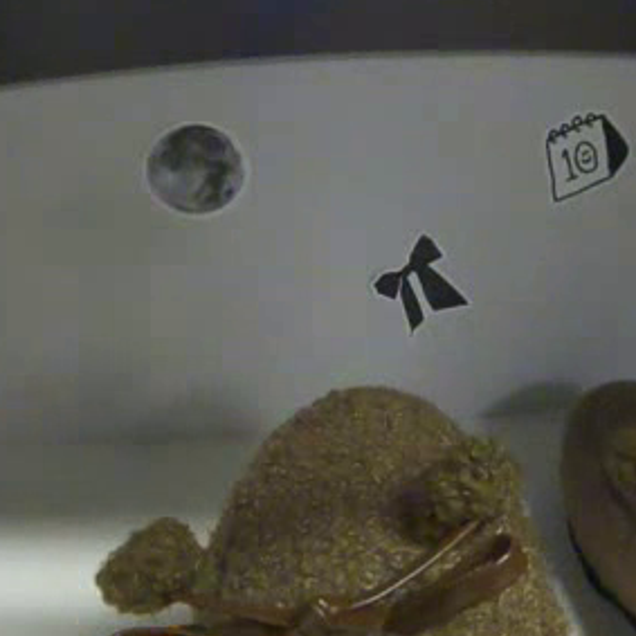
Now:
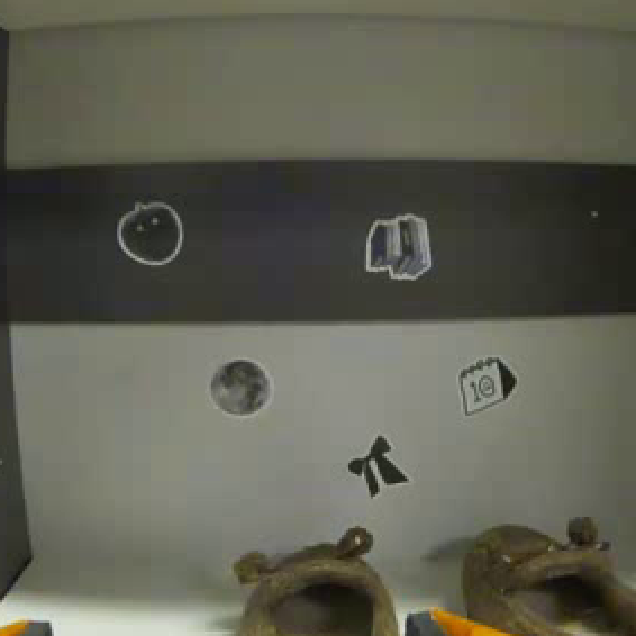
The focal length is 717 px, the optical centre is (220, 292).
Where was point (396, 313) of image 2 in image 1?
[443, 43]
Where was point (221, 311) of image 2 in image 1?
[152, 51]
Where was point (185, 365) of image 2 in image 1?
[104, 140]
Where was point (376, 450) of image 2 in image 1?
[418, 258]
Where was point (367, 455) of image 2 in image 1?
[404, 266]
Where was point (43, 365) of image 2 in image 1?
out of view
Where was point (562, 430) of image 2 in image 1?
out of view
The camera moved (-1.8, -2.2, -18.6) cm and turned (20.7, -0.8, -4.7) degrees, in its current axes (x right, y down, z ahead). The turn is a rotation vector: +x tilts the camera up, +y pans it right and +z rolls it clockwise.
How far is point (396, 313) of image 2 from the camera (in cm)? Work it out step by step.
Match in image 1: (443, 43)
Lens distortion: too large to triangulate
Depth by eye: about 47.0 cm
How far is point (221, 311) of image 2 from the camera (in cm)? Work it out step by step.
Match in image 1: (152, 51)
Lens distortion: too large to triangulate
Depth by eye: about 47.4 cm
